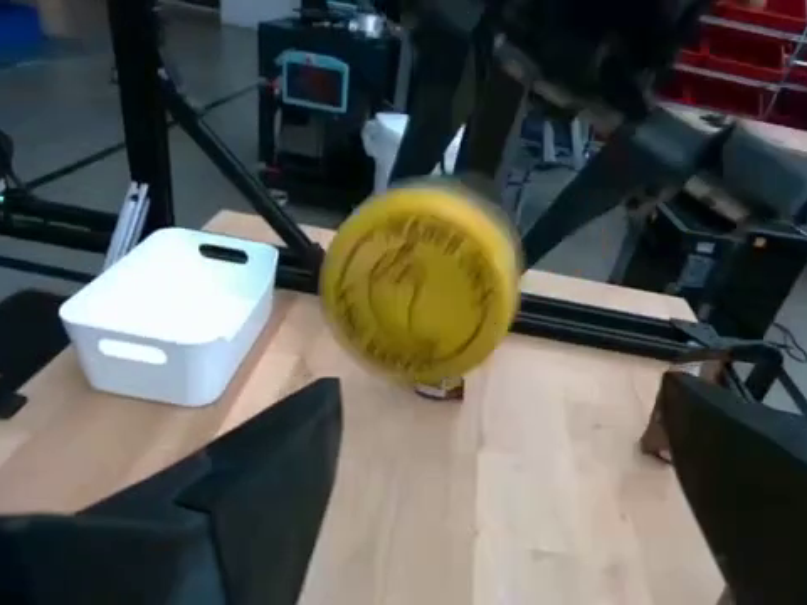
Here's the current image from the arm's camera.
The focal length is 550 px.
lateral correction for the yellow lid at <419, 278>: left
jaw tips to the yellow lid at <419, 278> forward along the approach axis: 3 cm
